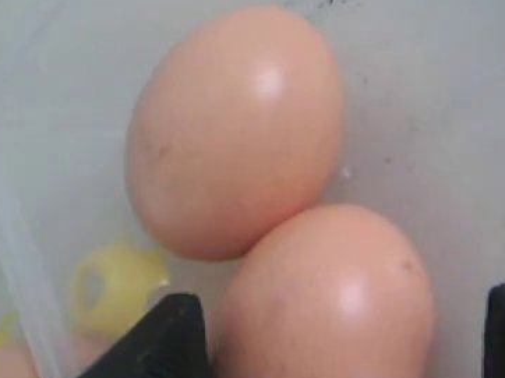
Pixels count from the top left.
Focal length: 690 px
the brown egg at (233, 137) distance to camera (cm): 13
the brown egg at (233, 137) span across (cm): 5
